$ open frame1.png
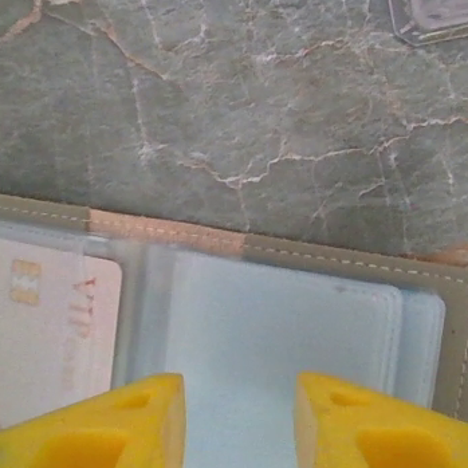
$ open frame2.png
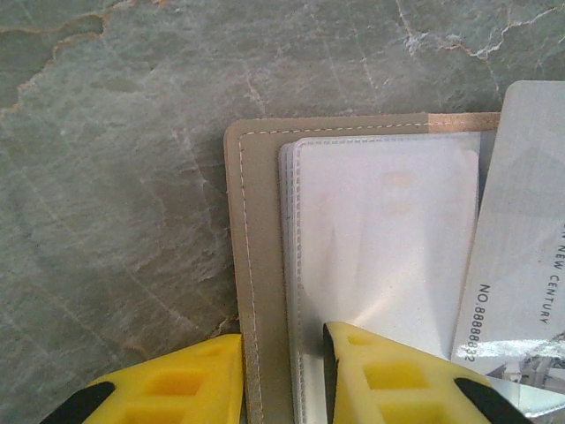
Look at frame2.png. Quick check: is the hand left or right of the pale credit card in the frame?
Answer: left
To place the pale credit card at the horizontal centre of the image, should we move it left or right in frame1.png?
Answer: right
